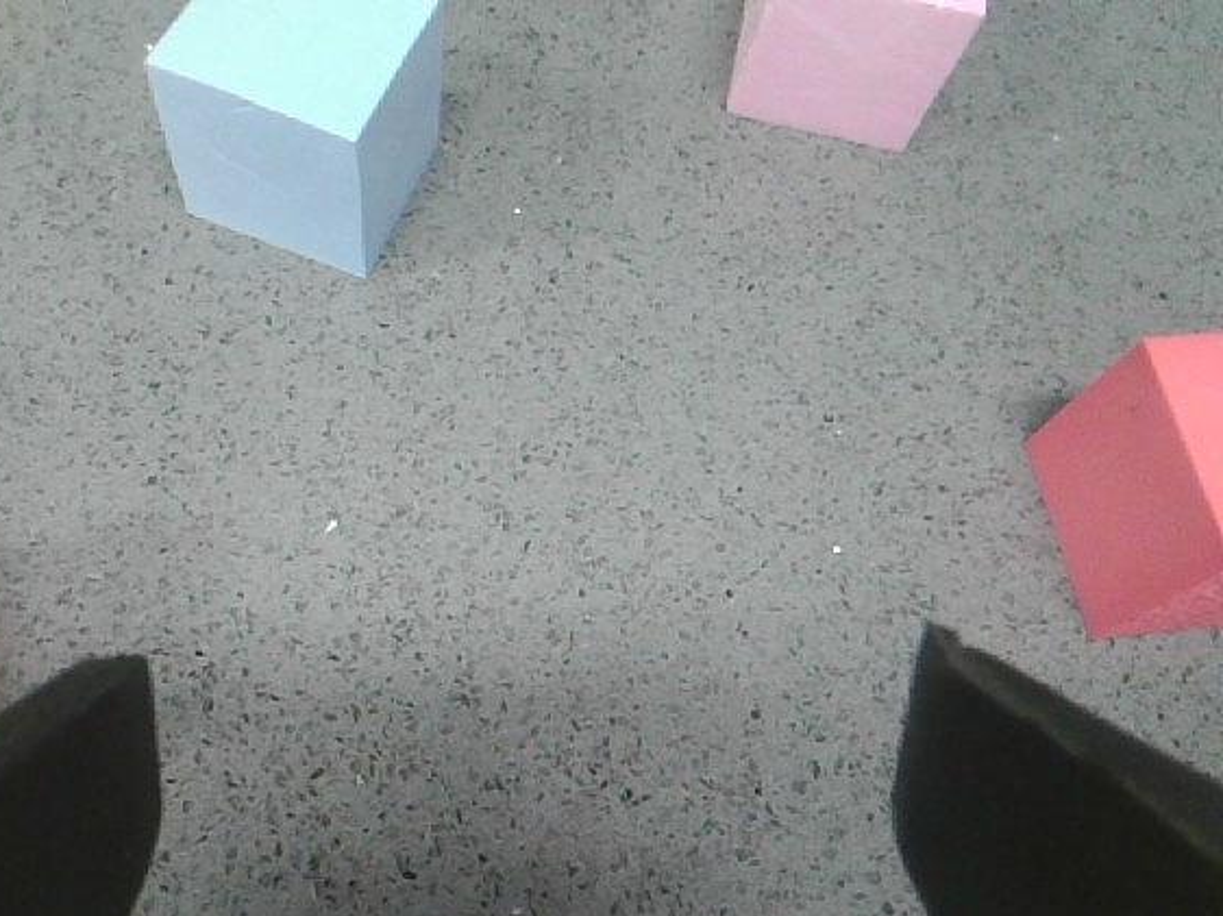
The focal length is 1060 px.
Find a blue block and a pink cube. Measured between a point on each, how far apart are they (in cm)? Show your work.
Blue block: at (297, 107), depth: about 27.5 cm
Pink cube: at (1128, 458), depth: about 27.9 cm
Offset in the image plane: about 23.3 cm
Depth offset = 27.9 - 27.5 = 0.4 cm
Distance = sqrt(offset in the image plane^2 + depth offset^2) = sqrt(23.3^2 + 0.4^2) = 23.3 cm
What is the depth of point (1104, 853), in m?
0.07
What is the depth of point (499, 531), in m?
0.30
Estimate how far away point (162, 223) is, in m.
0.33
